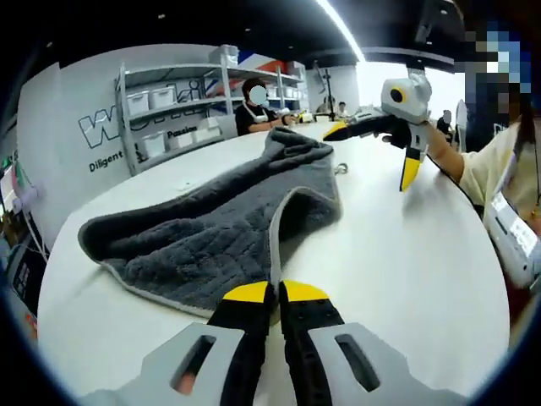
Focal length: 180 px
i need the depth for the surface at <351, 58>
3898 mm.
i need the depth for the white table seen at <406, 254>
132 mm.
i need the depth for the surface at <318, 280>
133 mm.
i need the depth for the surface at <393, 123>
233 mm.
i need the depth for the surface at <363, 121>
252 mm.
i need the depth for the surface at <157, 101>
1473 mm.
